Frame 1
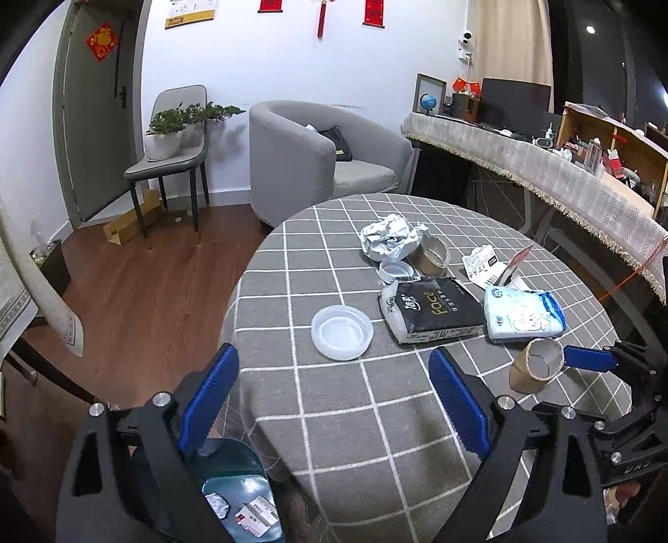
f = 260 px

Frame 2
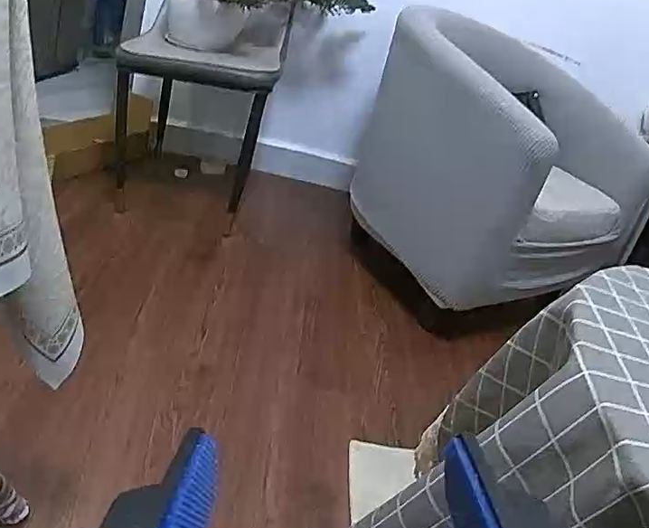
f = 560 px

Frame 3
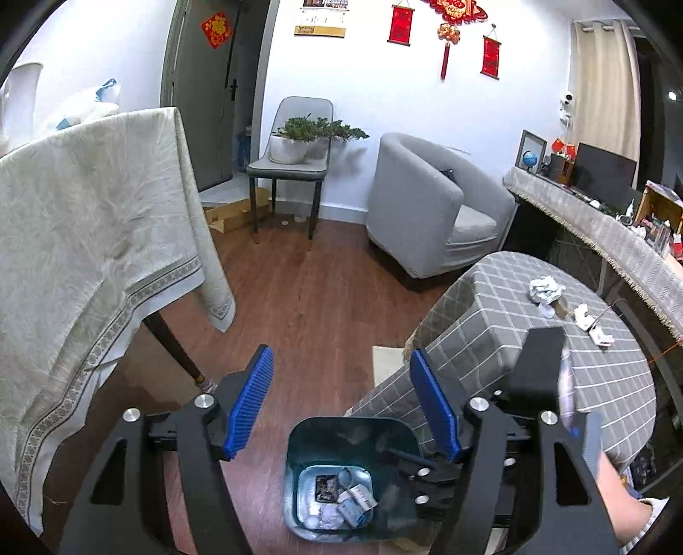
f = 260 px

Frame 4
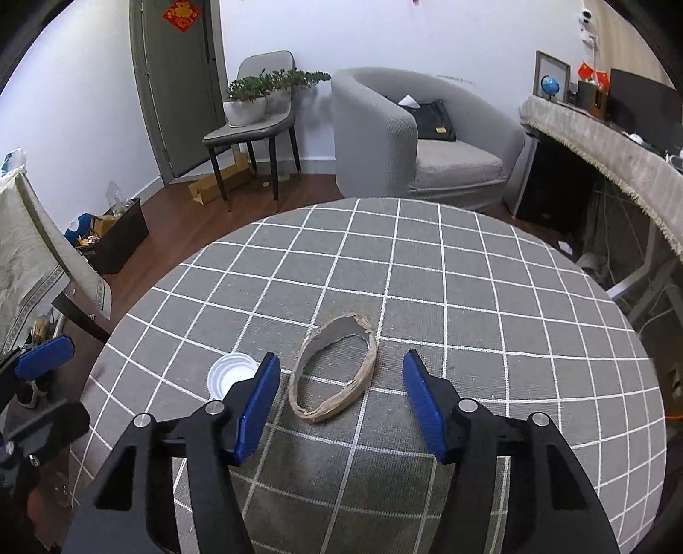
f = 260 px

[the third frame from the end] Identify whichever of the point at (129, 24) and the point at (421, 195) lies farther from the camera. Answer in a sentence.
From the camera's viewpoint, the farther of the point at (129, 24) and the point at (421, 195) is the point at (129, 24).
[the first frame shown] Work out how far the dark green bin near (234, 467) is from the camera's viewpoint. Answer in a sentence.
Along the camera's viewing axis, the dark green bin near (234, 467) is 16 inches out.
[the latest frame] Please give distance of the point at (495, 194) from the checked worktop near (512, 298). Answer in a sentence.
The vector from the point at (495, 194) to the checked worktop near (512, 298) has a length of 40 inches.
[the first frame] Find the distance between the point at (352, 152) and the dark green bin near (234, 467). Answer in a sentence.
The 3D distance between the point at (352, 152) and the dark green bin near (234, 467) comes to 57 inches.
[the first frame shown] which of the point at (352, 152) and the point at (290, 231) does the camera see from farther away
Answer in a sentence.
Out of the point at (352, 152) and the point at (290, 231), the one further from the camera is the point at (352, 152).
